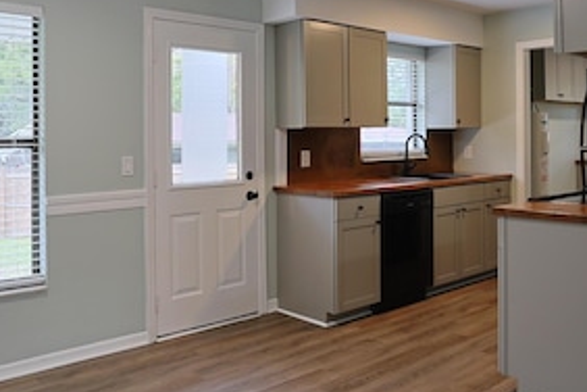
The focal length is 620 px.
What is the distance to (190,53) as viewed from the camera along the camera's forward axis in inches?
163

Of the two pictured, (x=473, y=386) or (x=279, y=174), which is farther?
(x=279, y=174)

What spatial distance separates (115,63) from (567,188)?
4.78 meters

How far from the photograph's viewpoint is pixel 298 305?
458 centimetres

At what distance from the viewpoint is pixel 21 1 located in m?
3.42

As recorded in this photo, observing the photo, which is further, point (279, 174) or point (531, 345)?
point (279, 174)

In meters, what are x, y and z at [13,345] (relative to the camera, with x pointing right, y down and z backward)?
(-1.54, 0.81, -3.55)

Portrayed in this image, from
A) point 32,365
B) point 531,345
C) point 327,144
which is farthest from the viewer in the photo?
point 327,144

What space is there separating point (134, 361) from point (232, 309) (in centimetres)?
89

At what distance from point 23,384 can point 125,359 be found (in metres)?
0.56

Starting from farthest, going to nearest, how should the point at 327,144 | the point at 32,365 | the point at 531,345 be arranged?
the point at 327,144 > the point at 32,365 > the point at 531,345

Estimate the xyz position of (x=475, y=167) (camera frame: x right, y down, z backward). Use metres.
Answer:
(1.78, -0.29, -5.96)

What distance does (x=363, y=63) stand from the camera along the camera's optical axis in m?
4.76

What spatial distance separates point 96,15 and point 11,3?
1.57ft

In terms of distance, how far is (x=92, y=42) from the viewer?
3.68m

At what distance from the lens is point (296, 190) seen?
4529 millimetres

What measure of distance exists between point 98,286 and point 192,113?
49.2 inches

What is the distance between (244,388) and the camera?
10.9ft

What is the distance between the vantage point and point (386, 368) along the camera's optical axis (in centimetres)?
355

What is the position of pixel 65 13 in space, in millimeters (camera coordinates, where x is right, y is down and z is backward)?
(-1320, -1066, -3568)

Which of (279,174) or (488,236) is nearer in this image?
(279,174)

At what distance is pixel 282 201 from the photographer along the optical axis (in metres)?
4.67

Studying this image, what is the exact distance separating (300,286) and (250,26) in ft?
6.31
